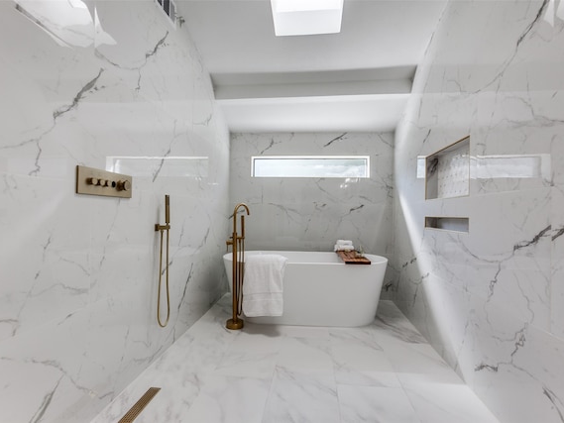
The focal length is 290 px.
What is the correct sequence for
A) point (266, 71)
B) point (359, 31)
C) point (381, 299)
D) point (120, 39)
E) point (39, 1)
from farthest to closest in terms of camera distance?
point (381, 299) > point (266, 71) > point (359, 31) > point (120, 39) > point (39, 1)

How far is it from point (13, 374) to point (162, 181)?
126cm

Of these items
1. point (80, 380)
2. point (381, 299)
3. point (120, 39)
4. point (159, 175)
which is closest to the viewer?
point (80, 380)

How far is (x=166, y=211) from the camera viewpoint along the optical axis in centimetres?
192

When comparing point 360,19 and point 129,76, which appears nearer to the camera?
point 129,76

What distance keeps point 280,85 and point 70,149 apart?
221 cm

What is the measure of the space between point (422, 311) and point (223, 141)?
2.72 metres

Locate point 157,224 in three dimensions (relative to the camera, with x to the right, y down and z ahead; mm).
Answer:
(-833, 86, 1922)

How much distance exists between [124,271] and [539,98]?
2152 millimetres

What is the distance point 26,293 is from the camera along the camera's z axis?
3.46 feet

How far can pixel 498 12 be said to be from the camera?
1497 mm

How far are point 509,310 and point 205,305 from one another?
8.01 feet

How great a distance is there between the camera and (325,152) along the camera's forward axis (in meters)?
3.73

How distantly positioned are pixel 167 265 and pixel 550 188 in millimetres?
2121

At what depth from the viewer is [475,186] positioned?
1679mm

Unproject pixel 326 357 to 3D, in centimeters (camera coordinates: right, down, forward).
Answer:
(32, 105, 209)

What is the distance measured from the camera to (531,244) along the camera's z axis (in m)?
1.24

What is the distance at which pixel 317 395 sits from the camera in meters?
1.64

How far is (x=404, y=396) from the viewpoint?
5.38ft

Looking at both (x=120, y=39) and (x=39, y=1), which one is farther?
(x=120, y=39)

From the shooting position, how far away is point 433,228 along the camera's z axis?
2280mm

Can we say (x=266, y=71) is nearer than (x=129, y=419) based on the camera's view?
No

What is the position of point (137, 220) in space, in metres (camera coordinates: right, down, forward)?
(-0.86, 0.05, 1.72)
